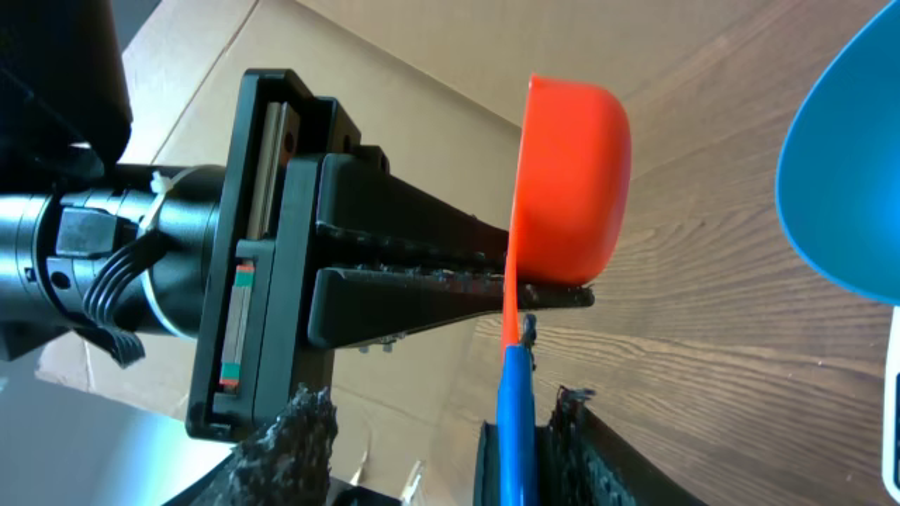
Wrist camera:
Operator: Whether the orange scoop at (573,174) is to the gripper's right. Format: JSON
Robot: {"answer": true}
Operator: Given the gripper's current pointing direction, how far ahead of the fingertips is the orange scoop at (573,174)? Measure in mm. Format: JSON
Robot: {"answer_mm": 35}
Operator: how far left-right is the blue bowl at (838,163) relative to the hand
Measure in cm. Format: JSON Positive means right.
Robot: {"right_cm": 20}
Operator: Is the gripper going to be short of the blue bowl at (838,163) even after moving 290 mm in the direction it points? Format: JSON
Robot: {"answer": false}
